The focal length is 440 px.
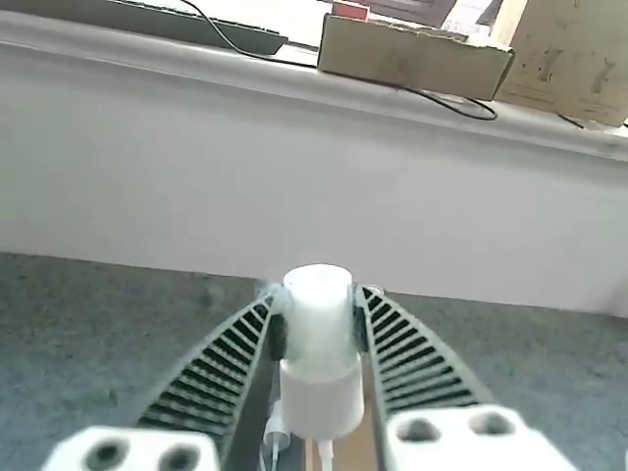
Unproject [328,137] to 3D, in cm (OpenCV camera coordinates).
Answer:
(1.7, -10.8, 48.9)

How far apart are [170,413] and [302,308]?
4.5 centimetres

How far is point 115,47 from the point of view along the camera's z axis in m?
0.365

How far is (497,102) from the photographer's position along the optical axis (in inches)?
16.59

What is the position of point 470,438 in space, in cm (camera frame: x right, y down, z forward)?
(2.6, 3.3, 7.2)

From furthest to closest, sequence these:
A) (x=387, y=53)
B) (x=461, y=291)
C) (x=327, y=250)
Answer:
(x=461, y=291) → (x=327, y=250) → (x=387, y=53)

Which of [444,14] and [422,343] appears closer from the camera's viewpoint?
[422,343]

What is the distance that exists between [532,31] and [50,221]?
1.715 ft

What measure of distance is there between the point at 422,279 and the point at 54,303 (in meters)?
0.437

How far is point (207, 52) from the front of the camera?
362 mm

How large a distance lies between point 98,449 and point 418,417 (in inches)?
2.10

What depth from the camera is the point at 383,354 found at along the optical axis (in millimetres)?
100

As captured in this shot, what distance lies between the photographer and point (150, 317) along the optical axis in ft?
1.552

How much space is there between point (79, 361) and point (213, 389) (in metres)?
0.374

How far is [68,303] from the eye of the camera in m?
0.466

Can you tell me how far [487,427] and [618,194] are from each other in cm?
61.9

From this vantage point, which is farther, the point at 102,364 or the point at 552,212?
the point at 552,212

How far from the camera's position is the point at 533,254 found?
60.2 cm

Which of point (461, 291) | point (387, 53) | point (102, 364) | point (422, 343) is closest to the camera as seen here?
point (422, 343)

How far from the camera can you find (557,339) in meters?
0.590

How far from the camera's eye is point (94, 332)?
44.0cm

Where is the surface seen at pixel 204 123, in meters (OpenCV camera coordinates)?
(-0.113, -0.118, 0.466)
